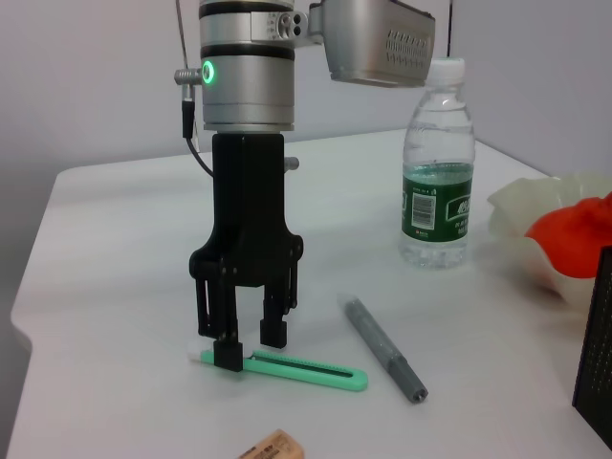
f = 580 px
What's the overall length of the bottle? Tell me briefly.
Approximately 18 centimeters.
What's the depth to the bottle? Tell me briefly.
49 centimeters, roughly.
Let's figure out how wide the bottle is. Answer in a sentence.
My estimate is 6 centimeters.
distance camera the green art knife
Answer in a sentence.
The green art knife sits about 39 centimeters away.
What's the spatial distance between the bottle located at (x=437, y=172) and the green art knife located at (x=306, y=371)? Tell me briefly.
About 20 centimeters.
